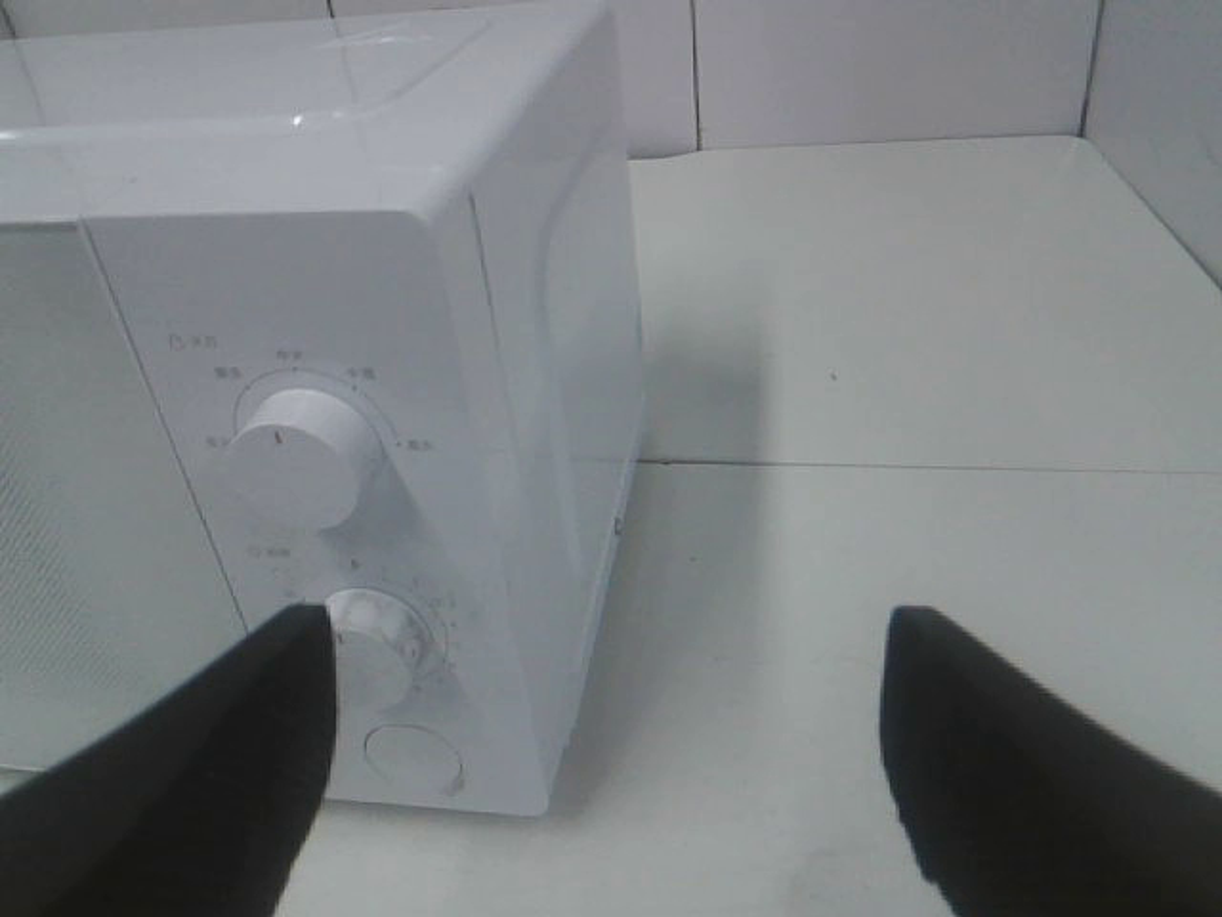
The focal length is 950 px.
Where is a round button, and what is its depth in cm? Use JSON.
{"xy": [302, 459], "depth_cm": 25.4}
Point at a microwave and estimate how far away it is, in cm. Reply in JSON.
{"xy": [319, 306], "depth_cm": 24.7}
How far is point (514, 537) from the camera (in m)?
0.298
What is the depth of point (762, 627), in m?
0.446
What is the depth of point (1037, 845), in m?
0.085
